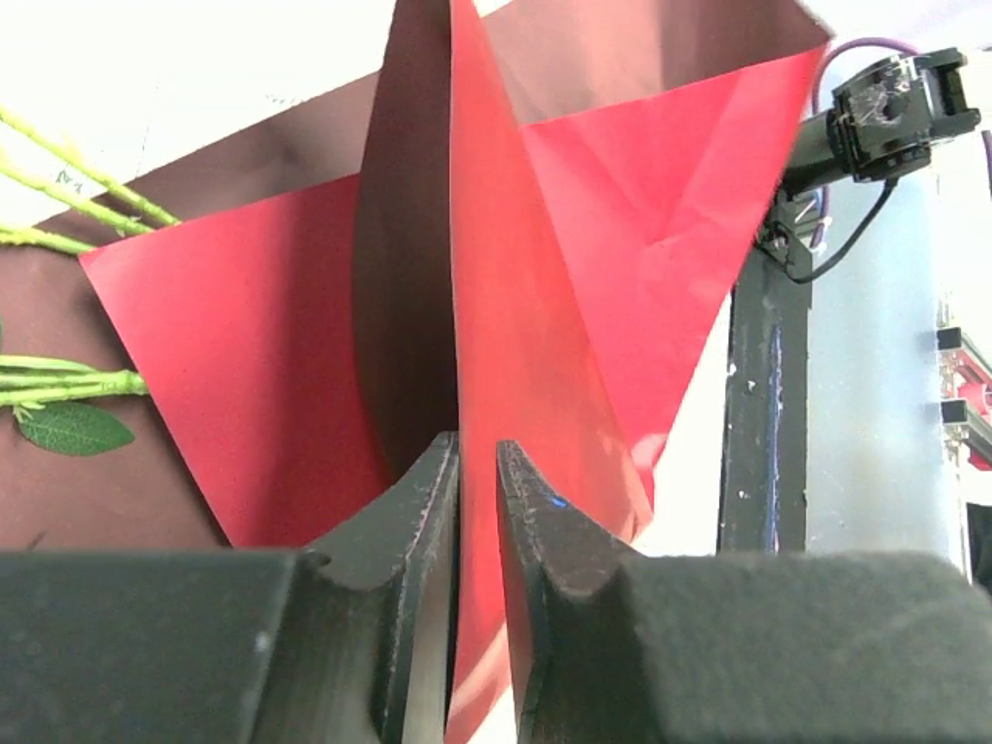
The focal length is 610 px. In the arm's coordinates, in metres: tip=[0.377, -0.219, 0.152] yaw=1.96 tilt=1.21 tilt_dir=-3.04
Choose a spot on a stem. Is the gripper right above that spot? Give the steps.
Stem: pixel (126, 192)
Spot straight below the gripper: (302, 477)
Gap right in the picture ~ -0.073 m
Gap up in the picture ~ 0.101 m
Picture right, in the arm's axes = (cos(yaw), sin(yaw)) = (cos(1.96), sin(1.96)) = (-0.379, 0.925)
Picture up, in the arm's axes = (-sin(yaw), cos(yaw)) = (-0.925, -0.379)
Move = gap right * picture right + gap up * picture up = -0.073 * (-0.379, 0.925) + 0.101 * (-0.925, -0.379) = (-0.066, -0.106) m
New position = tip + move = (0.377, -0.219) + (-0.066, -0.106) = (0.311, -0.325) m
Distance to move = sqrt((-0.066)**2 + (-0.106)**2) = 0.125 m
Lined up (within 0.02 m)? 0.125 >= 0.02, so no
